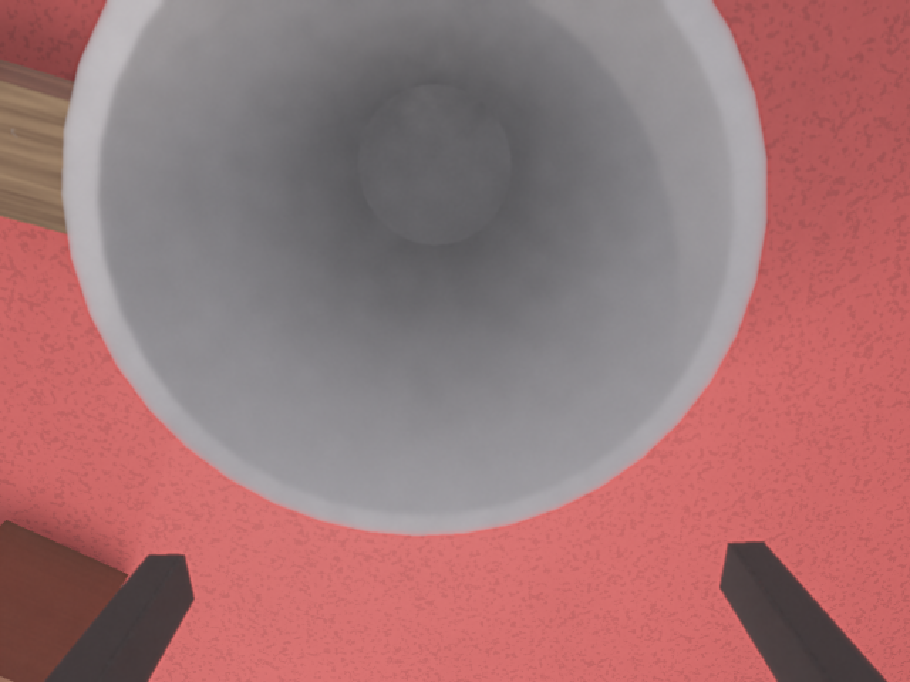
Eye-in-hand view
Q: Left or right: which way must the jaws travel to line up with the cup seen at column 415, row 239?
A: Left
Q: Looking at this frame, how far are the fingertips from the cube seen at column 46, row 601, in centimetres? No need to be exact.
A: About 16 centimetres
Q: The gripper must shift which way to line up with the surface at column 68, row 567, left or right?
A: Left
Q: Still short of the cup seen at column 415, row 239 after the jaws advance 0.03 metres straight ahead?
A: Yes
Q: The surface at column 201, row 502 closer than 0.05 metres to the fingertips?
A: No
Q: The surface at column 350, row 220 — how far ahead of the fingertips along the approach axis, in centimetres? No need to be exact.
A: About 4 centimetres
